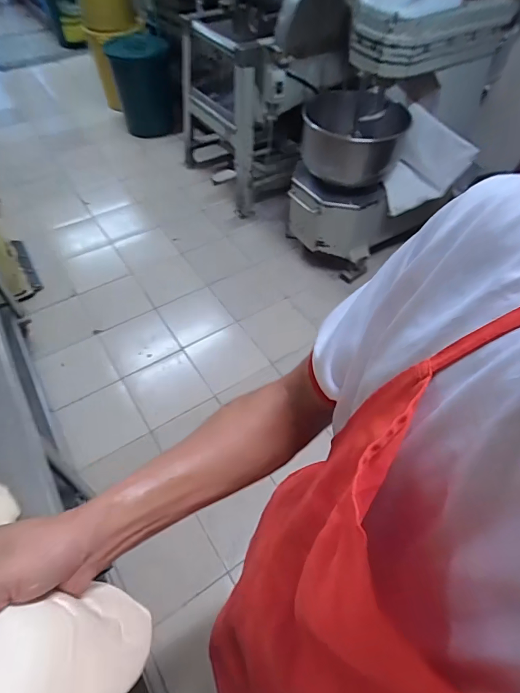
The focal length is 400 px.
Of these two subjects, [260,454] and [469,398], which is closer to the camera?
[469,398]

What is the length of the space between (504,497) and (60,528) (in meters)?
0.301

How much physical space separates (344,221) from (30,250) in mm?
1707

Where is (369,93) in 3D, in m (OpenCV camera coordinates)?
(0.467, -1.076, 1.703)

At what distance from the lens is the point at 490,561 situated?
7.10 inches

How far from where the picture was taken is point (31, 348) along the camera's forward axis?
5.696ft

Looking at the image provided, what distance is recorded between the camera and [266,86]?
6.079 ft

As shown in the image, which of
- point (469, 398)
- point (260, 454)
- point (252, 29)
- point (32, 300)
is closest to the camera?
point (469, 398)

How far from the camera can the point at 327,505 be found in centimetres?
31.9

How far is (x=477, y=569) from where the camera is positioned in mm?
186

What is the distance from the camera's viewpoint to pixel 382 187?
1.751 m

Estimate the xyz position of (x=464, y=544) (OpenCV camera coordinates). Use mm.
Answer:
(100, 96, 195)

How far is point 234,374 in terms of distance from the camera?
1861 mm

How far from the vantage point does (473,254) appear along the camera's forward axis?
24.0 centimetres

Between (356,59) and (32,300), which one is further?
(32,300)

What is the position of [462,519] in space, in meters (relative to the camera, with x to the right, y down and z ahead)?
(0.101, 0.086, 0.199)

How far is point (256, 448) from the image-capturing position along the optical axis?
397 millimetres

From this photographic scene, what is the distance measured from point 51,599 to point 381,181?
1.826 metres

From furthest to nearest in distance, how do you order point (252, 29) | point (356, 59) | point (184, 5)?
point (184, 5) → point (252, 29) → point (356, 59)

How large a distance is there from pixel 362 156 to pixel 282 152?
0.968 metres

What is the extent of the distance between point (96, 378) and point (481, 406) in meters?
1.796

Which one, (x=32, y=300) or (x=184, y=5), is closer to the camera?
(x=32, y=300)

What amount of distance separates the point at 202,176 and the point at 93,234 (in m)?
0.793
